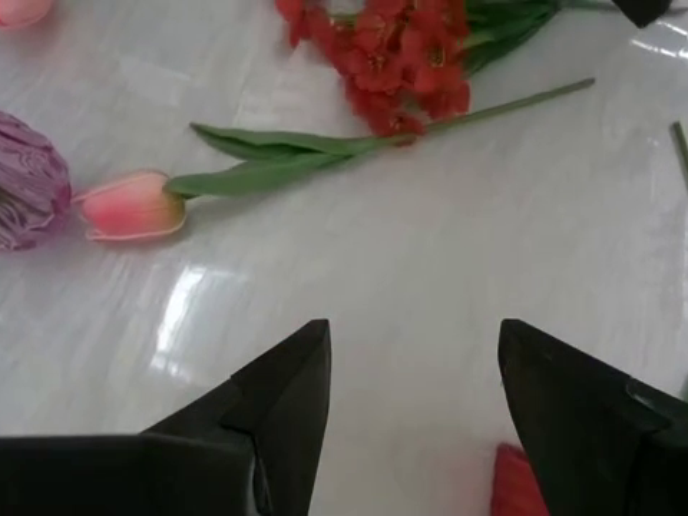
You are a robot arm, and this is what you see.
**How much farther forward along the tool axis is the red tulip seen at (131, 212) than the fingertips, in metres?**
0.108

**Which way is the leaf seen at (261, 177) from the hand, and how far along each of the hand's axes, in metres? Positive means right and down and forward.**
(-0.069, -0.014, +0.148)

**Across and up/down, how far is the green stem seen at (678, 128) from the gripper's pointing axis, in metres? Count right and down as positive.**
(+0.214, -0.033)

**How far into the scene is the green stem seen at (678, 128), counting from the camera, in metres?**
0.338

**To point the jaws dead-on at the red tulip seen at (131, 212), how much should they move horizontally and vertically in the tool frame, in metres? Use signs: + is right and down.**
(-0.120, -0.005)

